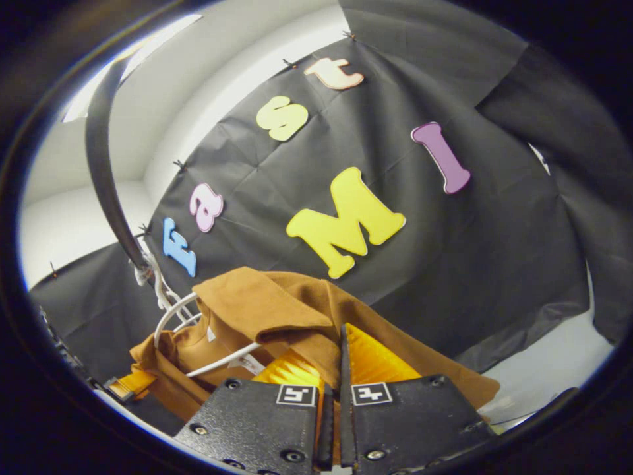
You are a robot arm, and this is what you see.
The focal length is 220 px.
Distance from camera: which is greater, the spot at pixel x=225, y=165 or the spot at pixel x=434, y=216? the spot at pixel x=225, y=165
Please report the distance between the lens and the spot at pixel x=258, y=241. 82.1 centimetres
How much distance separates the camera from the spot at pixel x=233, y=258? 85.0 centimetres
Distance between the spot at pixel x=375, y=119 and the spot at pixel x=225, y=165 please 68.7 centimetres
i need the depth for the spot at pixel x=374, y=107 69.0 centimetres
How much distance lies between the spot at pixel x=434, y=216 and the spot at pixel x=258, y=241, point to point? 68.2 centimetres
